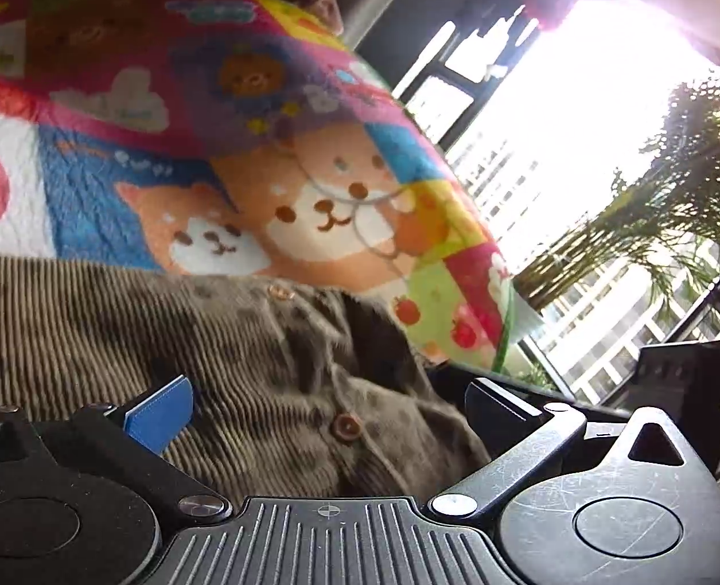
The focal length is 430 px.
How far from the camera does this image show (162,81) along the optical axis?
0.429 m

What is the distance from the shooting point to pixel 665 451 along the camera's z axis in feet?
0.239

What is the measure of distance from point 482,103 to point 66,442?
300.8 centimetres

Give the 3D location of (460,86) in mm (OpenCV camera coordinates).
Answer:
(735, -1450, 2747)

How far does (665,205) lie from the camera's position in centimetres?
153.1

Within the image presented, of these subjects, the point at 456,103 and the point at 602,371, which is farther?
the point at 456,103

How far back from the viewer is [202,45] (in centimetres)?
45.6

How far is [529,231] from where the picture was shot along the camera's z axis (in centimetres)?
242.7

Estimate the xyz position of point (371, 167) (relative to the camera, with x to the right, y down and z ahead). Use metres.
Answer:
(0.014, -0.142, 0.478)

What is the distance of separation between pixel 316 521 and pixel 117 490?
0.111 feet

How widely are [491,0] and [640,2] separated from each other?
89.8cm

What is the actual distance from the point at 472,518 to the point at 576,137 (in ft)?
8.612

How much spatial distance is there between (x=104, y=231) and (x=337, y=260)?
230 millimetres

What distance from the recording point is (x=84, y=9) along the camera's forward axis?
0.432m

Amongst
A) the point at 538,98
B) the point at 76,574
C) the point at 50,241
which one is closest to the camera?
the point at 76,574

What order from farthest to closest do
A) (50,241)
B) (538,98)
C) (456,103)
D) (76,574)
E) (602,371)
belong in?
(456,103)
(538,98)
(602,371)
(50,241)
(76,574)

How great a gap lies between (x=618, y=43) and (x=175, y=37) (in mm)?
2455

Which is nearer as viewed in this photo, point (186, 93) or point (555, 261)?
point (186, 93)

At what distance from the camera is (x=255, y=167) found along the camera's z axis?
437 millimetres

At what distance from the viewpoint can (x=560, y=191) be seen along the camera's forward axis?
2274 millimetres

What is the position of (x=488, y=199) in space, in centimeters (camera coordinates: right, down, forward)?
(83.5, -59.3, 264.7)

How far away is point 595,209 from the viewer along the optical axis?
5.967 ft

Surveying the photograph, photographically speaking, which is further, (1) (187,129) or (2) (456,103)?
(2) (456,103)
